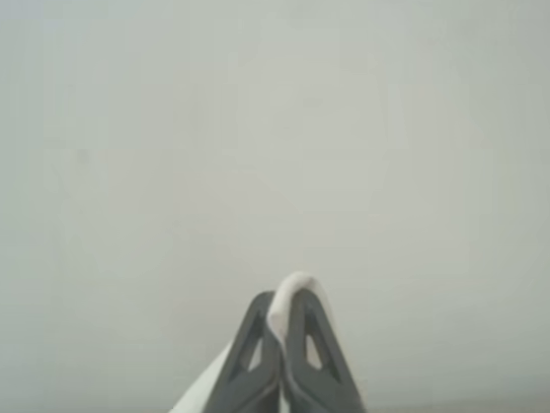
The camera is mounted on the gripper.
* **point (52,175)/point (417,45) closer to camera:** point (417,45)
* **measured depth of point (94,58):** 21 inches
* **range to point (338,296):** 21 inches
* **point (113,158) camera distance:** 22 inches
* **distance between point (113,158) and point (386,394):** 16 inches
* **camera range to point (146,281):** 23 inches
